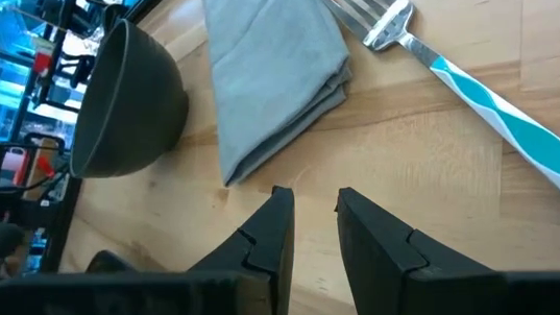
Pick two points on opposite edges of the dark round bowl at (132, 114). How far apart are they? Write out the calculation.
Real span ≈ 12.1 cm
Edge pixels: (113, 175), (156, 41)
Span in pixels = sqrt((156 - 113)^2 + (175 - 41)^2) = 141 px
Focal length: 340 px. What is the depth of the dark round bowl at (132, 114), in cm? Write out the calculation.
Distance from the camera = focal length * real span / span in pixels = 340 * 12.1 / 141 = 29.2 cm
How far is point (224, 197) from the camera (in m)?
0.241
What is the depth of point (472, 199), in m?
0.120
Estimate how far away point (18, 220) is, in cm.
57.5
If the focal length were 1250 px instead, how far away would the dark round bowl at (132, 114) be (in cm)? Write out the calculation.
Distance from the camera = focal length * real span / span in pixels = 1250 * 12.1 / 141 = 107.3 cm
